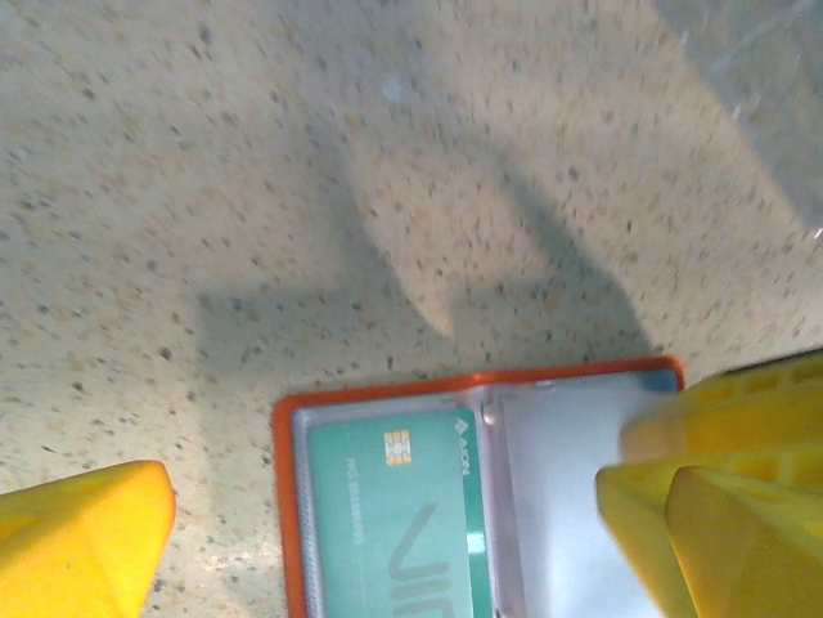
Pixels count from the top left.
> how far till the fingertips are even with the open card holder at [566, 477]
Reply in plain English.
The forward offset of the open card holder at [566, 477] from the gripper's fingertips along the tool axis is 0.06 m.
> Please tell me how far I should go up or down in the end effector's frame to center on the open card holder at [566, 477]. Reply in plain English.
The up/down move of the end effector in its own frame that lines it up with the open card holder at [566, 477] is 0.06 m down.
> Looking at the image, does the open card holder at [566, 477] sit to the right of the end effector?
Yep.
